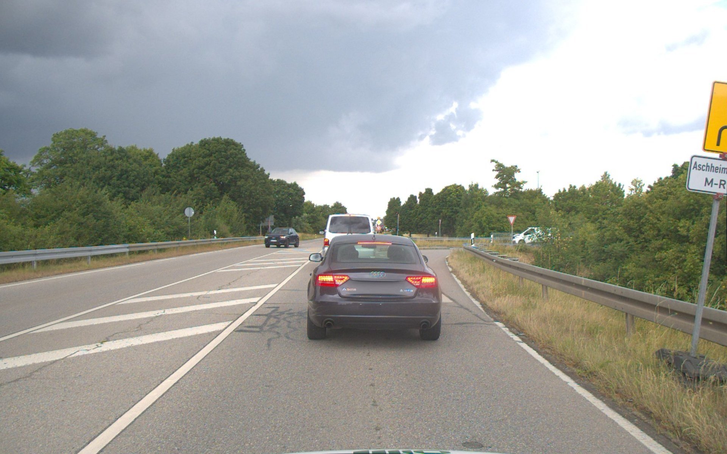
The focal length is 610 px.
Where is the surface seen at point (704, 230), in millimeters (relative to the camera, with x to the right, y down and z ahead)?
(13479, 295, 24592)

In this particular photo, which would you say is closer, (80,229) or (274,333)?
(274,333)

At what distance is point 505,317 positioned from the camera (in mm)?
10336

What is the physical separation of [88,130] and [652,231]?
71.5 metres

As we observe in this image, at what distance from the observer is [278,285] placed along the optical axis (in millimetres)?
16151

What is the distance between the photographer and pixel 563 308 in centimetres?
1040

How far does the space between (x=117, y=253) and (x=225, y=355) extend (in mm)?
19489

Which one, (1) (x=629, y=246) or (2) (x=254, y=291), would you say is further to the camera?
(1) (x=629, y=246)

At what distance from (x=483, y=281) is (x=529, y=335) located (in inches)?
275

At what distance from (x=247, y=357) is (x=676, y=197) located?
26.7 m

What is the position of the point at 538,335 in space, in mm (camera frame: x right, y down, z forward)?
(2307, 1463, 8350)

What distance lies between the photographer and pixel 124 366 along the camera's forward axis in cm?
665

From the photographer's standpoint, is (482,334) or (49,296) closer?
(482,334)

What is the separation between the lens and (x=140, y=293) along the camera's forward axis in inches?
542

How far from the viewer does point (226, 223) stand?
59620mm

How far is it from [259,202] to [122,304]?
199 feet

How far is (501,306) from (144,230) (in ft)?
81.2

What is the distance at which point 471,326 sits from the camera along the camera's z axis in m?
9.55

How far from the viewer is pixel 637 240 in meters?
30.8

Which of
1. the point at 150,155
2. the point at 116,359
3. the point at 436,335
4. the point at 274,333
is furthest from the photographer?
the point at 150,155

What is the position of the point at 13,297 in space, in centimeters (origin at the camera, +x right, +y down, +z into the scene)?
(-747, 149, 1283)

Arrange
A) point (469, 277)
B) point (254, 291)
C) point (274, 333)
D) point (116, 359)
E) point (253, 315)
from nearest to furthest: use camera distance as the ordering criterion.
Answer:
point (116, 359) < point (274, 333) < point (253, 315) < point (254, 291) < point (469, 277)

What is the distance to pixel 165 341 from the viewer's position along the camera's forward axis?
26.6 feet
